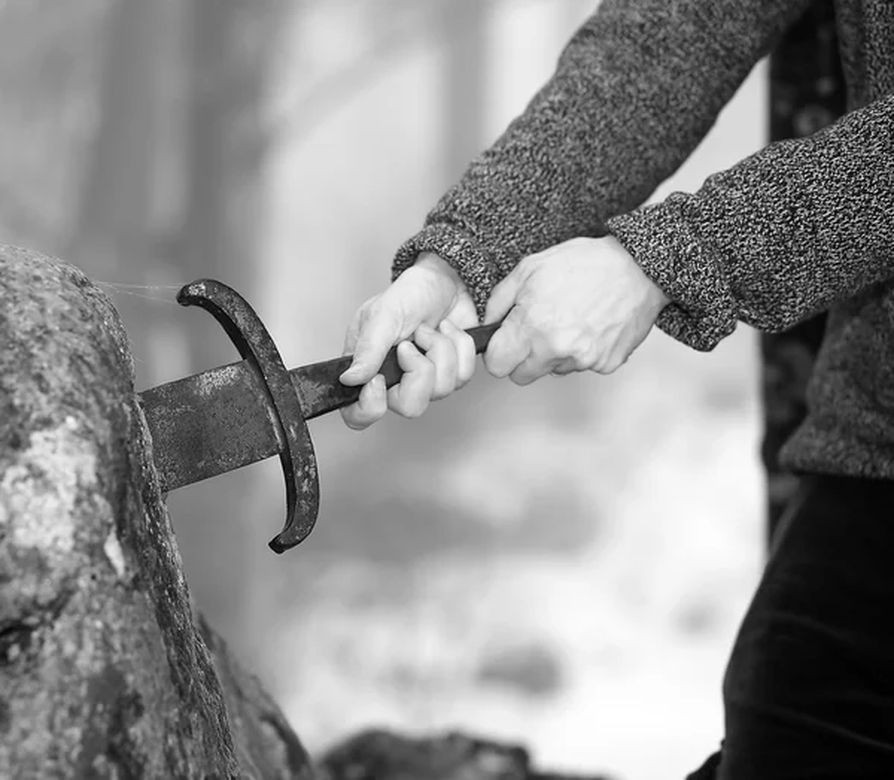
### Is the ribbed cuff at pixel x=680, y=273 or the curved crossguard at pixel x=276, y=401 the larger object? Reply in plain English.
the curved crossguard

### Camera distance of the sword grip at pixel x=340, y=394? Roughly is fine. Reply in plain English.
It's about 97 cm away.

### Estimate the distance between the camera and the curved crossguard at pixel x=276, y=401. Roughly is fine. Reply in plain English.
Approximately 90 cm.

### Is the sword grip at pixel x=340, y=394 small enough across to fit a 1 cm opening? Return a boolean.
False

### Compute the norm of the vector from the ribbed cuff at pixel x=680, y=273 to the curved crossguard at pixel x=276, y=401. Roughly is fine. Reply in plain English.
Somewhere around 28 cm.

